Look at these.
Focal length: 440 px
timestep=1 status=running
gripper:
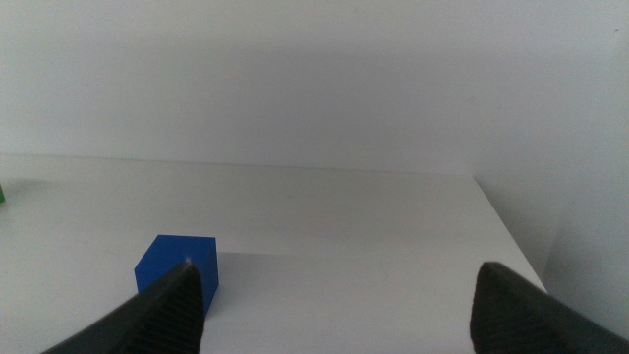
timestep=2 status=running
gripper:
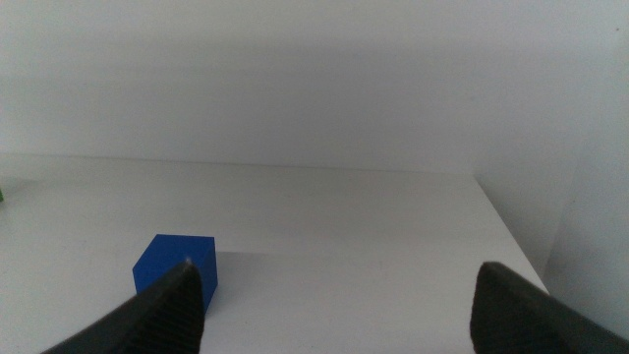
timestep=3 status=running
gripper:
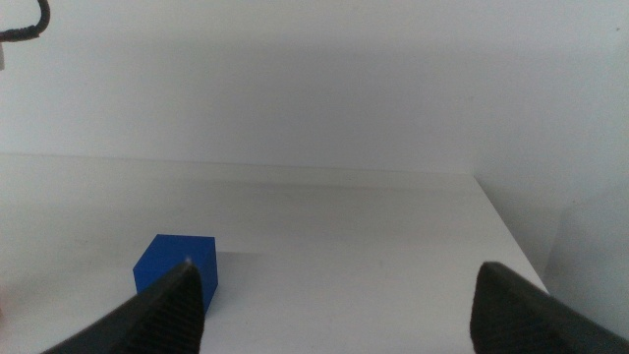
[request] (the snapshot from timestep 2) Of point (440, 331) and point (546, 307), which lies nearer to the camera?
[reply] Point (546, 307).
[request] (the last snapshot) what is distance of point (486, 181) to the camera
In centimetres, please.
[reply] 65.7 cm.
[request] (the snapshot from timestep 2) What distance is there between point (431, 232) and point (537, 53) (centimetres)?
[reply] 28.0 cm.
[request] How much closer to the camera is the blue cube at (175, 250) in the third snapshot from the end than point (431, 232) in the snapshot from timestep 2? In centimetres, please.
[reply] 14.0 cm.
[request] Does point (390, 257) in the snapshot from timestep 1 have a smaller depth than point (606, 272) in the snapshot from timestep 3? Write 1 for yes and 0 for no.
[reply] 1
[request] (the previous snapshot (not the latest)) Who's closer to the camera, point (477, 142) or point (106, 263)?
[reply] Point (106, 263).
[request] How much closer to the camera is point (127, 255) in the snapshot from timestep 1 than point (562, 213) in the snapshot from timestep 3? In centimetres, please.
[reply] 21.8 cm.
